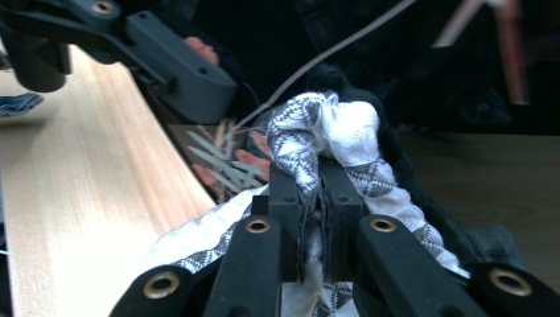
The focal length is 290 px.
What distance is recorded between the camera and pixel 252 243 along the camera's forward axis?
6.3 cm

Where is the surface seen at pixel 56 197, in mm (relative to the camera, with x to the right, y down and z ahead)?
(-155, 27, 198)

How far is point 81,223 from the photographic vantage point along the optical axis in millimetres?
187

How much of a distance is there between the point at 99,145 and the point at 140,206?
0.069 meters

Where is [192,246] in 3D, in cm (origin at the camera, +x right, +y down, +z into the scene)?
(-2.8, 2.8, 9.1)

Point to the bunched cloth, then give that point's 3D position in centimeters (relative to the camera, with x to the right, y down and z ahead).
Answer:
(330,124), at (1.5, -1.0, 8.3)

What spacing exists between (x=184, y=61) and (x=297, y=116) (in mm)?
43

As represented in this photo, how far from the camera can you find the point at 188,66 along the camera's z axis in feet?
0.305

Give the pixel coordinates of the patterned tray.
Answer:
[218,161]

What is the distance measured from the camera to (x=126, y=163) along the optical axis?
0.212 m

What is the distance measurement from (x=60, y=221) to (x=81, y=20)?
0.153 metres

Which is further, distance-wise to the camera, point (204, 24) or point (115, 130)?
point (204, 24)

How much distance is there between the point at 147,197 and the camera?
0.645 ft

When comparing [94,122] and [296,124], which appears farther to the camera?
[94,122]

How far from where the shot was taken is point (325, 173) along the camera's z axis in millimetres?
88

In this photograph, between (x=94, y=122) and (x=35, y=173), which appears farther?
(x=94, y=122)

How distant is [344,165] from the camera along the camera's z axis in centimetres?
9.0

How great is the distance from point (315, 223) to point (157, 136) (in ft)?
0.587

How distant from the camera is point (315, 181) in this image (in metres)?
0.086
